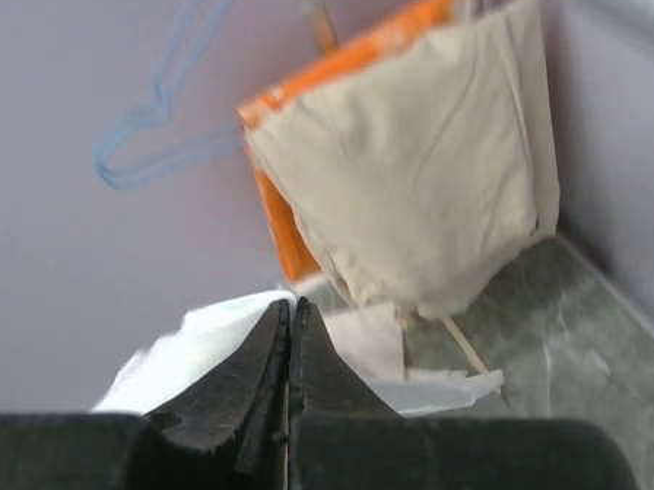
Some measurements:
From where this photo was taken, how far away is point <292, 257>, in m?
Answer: 0.64
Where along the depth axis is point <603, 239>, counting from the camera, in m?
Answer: 0.66
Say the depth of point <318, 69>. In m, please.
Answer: 0.50
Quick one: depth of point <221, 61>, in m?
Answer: 0.53
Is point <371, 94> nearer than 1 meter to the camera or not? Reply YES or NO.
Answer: YES
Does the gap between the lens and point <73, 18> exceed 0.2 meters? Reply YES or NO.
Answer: YES
